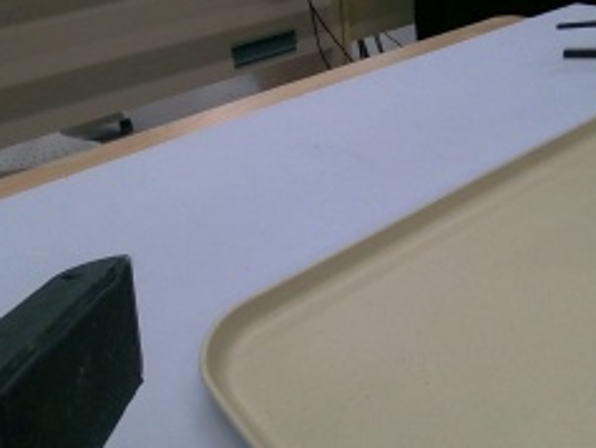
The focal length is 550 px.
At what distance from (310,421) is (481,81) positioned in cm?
35.8

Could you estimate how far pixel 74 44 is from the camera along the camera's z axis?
4.205 ft

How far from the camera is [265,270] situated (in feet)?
0.876

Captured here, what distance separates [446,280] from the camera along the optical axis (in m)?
0.240

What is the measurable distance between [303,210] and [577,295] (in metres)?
0.150

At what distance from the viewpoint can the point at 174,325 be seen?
0.241 m

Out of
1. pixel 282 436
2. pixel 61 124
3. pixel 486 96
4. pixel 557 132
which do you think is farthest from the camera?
pixel 61 124

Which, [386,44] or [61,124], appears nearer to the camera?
[61,124]

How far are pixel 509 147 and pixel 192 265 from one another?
0.212 m

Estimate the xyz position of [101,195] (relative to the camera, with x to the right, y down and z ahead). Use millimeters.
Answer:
(-128, -19, 363)

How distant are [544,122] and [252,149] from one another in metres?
0.203

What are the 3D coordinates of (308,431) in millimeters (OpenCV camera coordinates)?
(4, 71, 184)

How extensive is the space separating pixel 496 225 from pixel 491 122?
138mm

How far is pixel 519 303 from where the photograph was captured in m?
0.222

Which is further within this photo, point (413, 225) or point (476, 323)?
point (413, 225)

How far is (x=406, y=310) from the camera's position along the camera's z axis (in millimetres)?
227

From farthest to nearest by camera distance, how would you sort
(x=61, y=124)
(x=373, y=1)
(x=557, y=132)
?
(x=373, y=1)
(x=61, y=124)
(x=557, y=132)

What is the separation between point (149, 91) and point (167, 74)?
0.208 ft

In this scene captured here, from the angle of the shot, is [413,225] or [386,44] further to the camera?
[386,44]

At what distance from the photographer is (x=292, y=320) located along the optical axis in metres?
0.231

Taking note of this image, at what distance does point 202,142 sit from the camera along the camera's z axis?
0.417m

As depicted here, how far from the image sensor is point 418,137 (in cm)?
37.6

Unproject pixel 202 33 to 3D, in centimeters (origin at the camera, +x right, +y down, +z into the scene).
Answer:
(-24.1, -48.2, 141.8)
